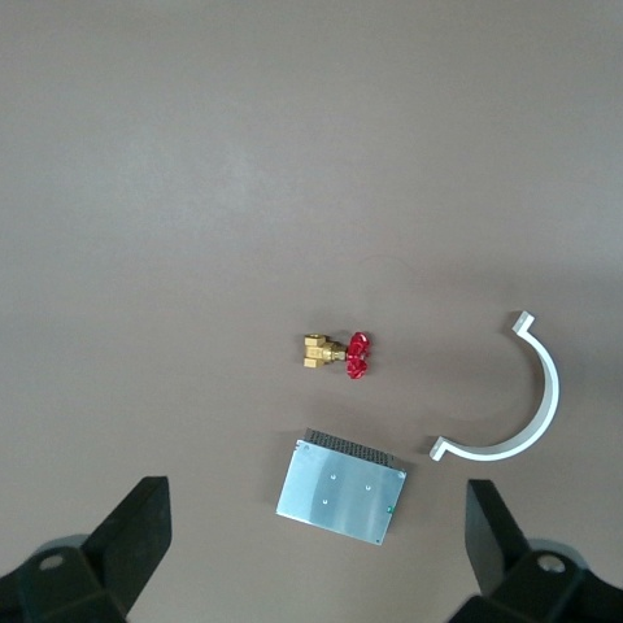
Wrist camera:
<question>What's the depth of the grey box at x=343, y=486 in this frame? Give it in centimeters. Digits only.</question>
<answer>57.6</answer>
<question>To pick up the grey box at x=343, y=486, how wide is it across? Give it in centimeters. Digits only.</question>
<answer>12.9</answer>
